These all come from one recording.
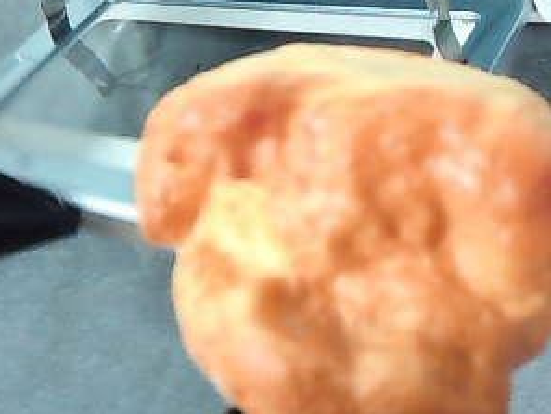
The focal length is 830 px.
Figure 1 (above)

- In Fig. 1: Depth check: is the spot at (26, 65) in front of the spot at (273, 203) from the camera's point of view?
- No
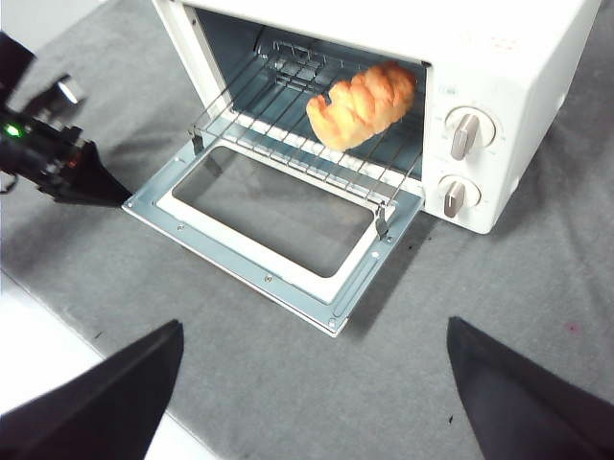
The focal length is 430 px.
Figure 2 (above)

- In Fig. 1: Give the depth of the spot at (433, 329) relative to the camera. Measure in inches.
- It's 3.1 inches away.
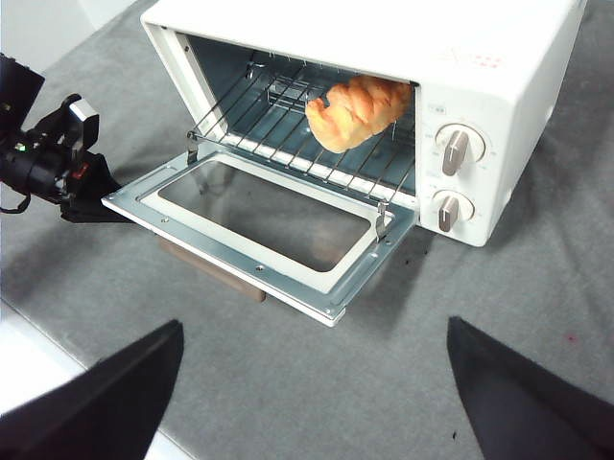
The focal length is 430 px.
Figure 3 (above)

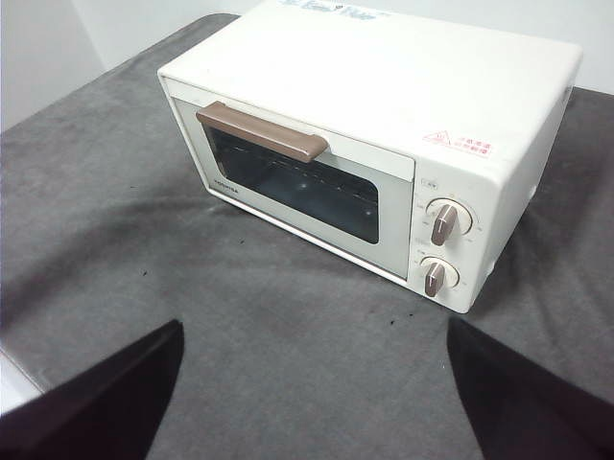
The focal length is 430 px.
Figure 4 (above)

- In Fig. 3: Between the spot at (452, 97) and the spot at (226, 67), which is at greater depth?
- The spot at (226, 67) is more distant.
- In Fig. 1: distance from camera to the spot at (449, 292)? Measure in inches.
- Maybe 3.1 inches.
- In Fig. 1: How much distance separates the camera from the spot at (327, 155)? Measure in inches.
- Roughly 3.2 inches.
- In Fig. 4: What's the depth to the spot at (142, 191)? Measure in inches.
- 25.1 inches, roughly.
